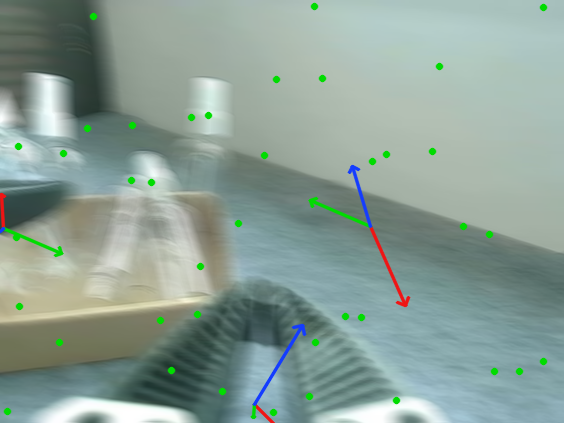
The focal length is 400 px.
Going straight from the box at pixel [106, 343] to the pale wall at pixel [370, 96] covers 351 mm.
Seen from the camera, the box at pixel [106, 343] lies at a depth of 236 mm.
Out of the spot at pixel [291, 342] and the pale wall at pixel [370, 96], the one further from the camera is the pale wall at pixel [370, 96].
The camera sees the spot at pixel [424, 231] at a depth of 411 mm.
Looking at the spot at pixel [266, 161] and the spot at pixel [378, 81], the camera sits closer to the spot at pixel [378, 81].
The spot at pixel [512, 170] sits 390 mm from the camera.
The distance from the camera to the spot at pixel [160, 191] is 314 mm.
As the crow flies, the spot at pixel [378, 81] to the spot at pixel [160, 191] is 260 mm.
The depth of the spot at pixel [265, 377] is 242 mm.
